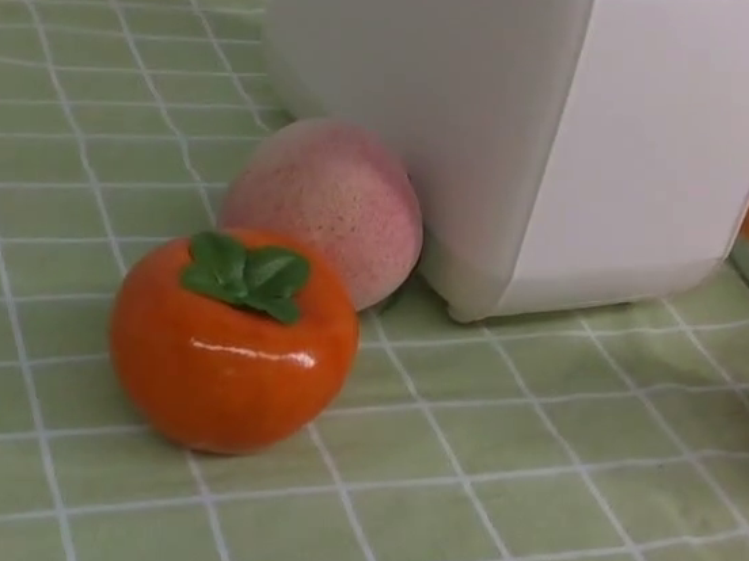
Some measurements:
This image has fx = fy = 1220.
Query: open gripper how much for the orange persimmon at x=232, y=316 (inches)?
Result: 3.1 in, roughly.
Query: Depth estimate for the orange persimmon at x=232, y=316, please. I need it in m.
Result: The camera is 0.370 m from the orange persimmon at x=232, y=316.
